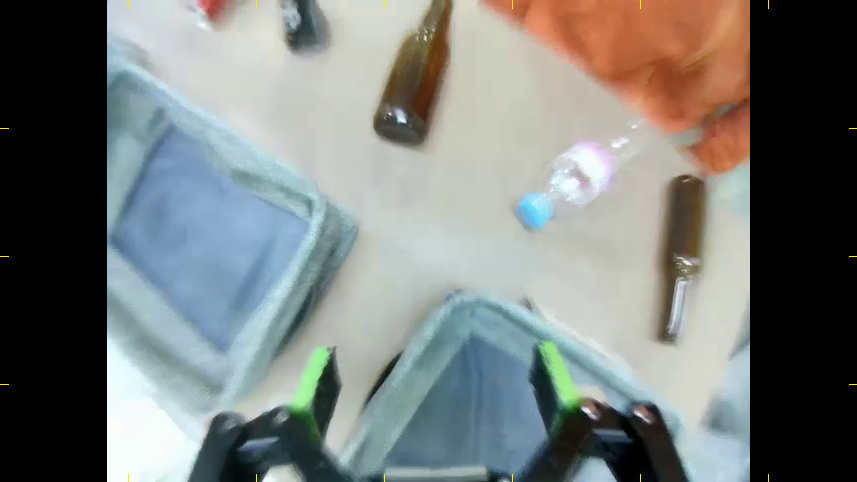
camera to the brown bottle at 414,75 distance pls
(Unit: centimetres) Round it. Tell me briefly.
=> 32 centimeters from the camera.
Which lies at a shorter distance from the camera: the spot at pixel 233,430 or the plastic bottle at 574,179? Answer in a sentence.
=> The spot at pixel 233,430 is closer.
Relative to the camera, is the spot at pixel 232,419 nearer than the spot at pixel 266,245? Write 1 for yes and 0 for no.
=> 1
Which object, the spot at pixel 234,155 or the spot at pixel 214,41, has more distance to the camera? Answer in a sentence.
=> The spot at pixel 214,41 is more distant.
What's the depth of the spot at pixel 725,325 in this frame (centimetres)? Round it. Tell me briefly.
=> Close to 36 centimeters.
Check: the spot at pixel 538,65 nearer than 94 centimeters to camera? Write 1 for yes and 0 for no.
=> 1
